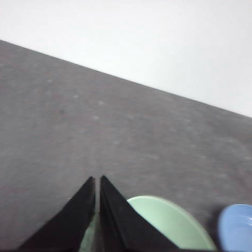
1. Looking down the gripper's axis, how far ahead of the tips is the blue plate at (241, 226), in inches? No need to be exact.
about 9 in
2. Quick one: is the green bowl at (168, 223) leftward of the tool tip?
no
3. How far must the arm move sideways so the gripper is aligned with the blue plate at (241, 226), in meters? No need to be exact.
right: 0.24 m
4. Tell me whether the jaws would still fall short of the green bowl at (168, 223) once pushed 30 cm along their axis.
no
